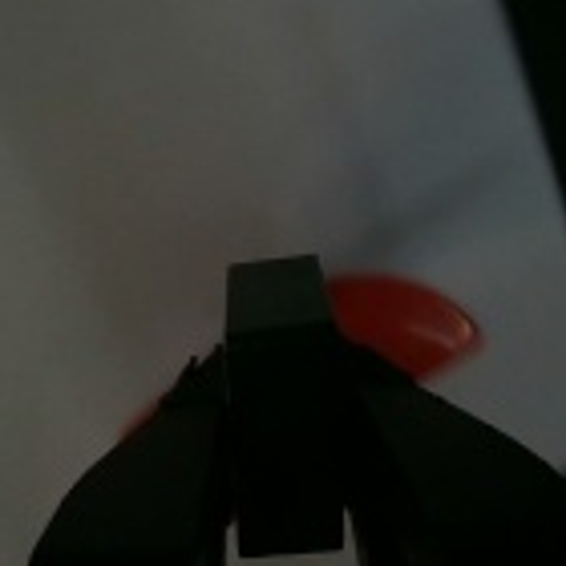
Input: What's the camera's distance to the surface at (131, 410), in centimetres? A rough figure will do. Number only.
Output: 21
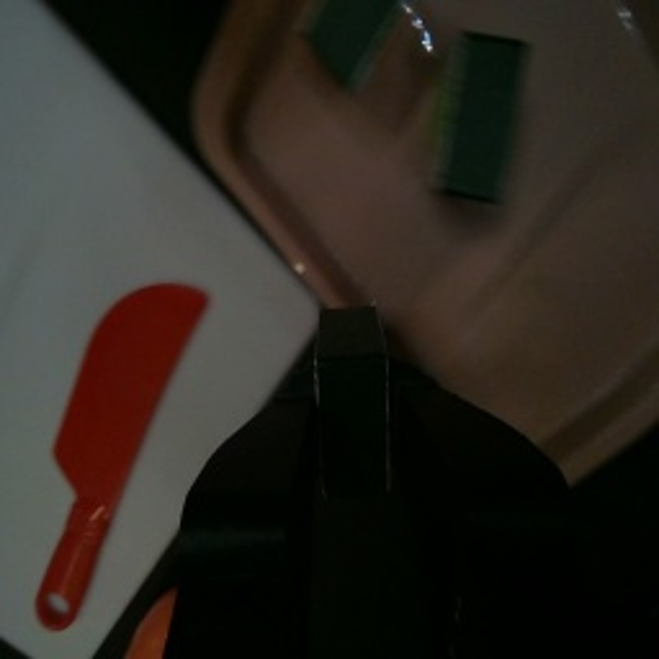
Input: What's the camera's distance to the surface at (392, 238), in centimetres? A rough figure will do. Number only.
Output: 17
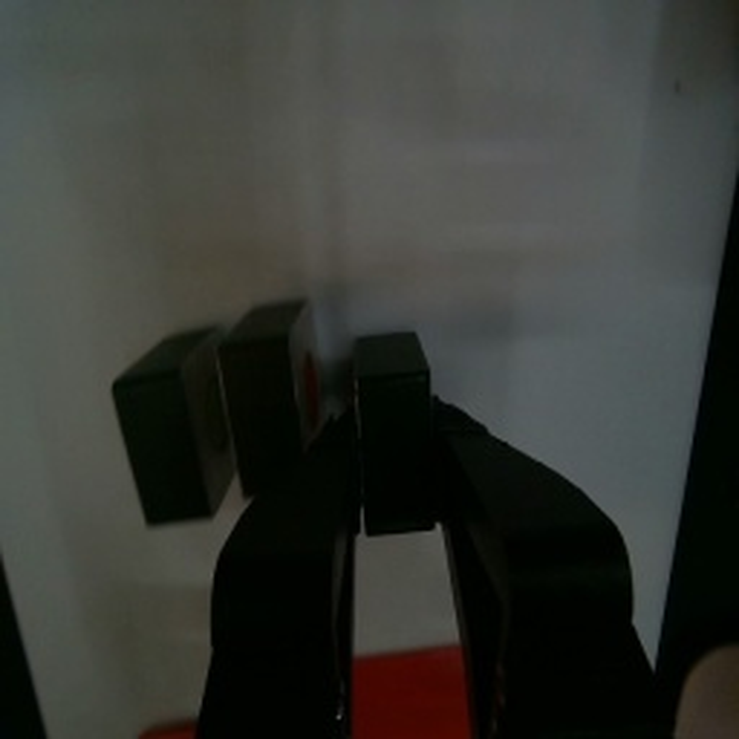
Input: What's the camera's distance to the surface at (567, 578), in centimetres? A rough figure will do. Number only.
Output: 7
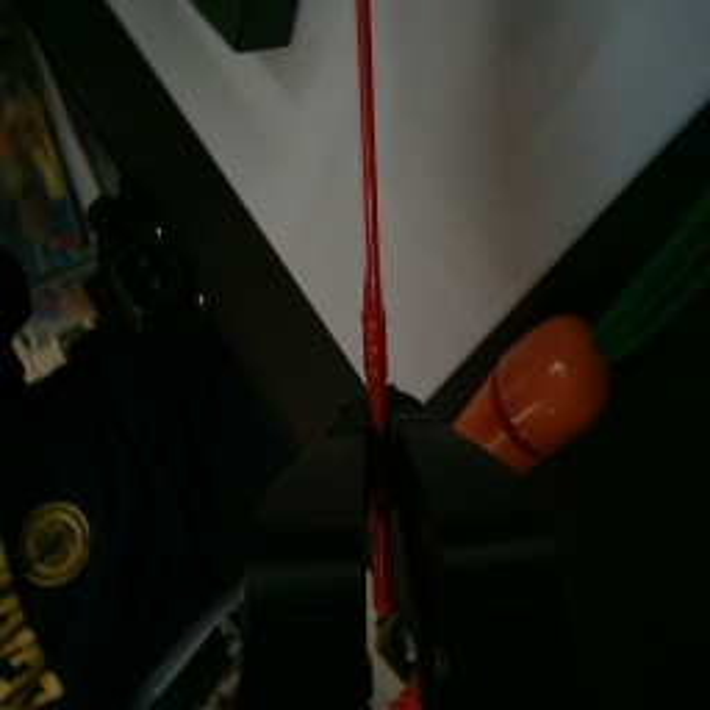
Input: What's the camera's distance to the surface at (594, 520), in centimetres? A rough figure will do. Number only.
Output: 20
